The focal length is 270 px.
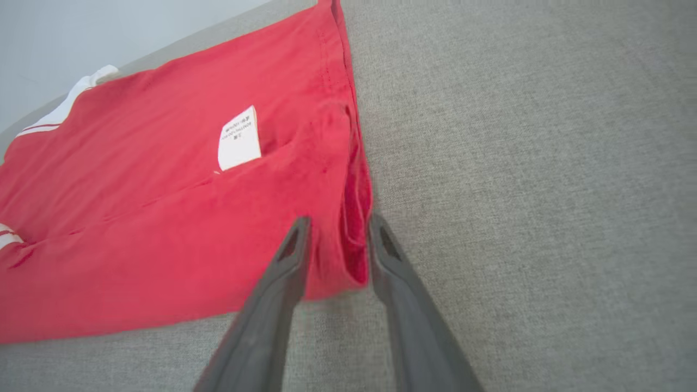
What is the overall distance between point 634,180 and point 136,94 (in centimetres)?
38.2

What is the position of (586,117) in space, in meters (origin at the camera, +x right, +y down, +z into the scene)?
(0.115, -0.047, 0.126)

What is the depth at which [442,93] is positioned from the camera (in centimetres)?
15.4

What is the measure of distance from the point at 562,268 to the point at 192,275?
178 mm

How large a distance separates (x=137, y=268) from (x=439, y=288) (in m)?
0.17

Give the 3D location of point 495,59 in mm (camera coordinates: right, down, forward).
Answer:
(87, -93, 156)

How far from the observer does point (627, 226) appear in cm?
10.3

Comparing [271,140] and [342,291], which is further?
[271,140]

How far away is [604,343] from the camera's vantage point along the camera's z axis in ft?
0.30

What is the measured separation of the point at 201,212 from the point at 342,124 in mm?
99

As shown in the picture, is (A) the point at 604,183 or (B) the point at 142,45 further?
(B) the point at 142,45

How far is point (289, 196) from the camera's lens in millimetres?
146

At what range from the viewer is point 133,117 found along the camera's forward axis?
24.0 centimetres

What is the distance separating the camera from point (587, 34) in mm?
149

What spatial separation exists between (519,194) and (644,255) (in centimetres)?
5.1

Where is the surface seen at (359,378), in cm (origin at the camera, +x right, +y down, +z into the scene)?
(0.4, 6.8, 11.0)

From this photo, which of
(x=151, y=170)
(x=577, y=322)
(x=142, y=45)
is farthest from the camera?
(x=142, y=45)

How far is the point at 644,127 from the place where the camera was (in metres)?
0.12

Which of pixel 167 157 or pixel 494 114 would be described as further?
pixel 167 157

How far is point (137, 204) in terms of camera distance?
18.1cm

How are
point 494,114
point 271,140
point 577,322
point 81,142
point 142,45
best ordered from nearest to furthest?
point 577,322 → point 494,114 → point 271,140 → point 81,142 → point 142,45

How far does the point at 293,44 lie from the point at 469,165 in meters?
0.18

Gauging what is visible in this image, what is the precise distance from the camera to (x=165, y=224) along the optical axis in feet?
0.53
